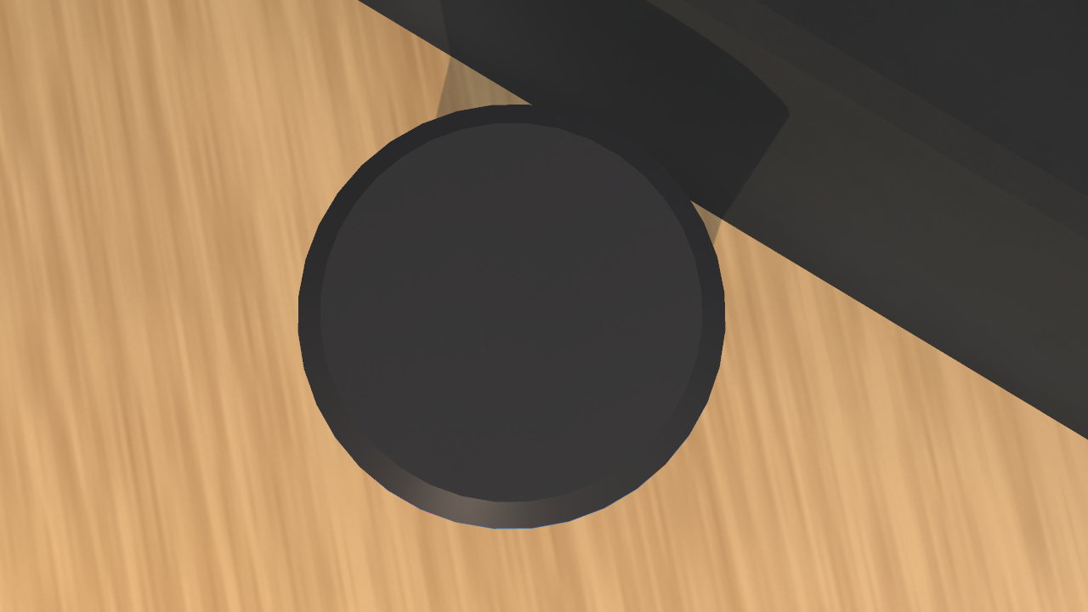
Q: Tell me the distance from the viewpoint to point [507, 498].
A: ~8.9 in
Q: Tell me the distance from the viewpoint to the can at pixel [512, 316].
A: ~9.1 in
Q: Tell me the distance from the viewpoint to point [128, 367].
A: ~13.8 in
